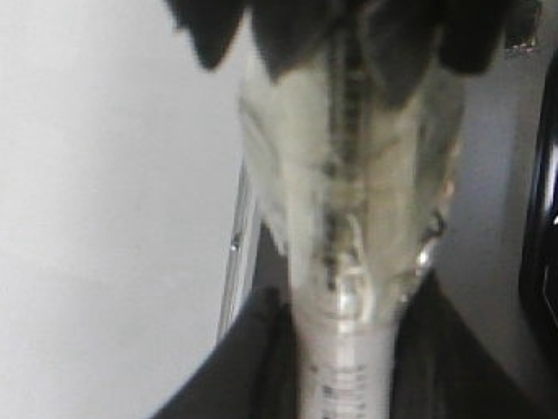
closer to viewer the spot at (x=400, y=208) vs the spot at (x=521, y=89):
the spot at (x=400, y=208)
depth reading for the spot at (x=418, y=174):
3.7 in
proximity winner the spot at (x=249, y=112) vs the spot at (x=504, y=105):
the spot at (x=249, y=112)
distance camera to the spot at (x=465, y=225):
41.8 in
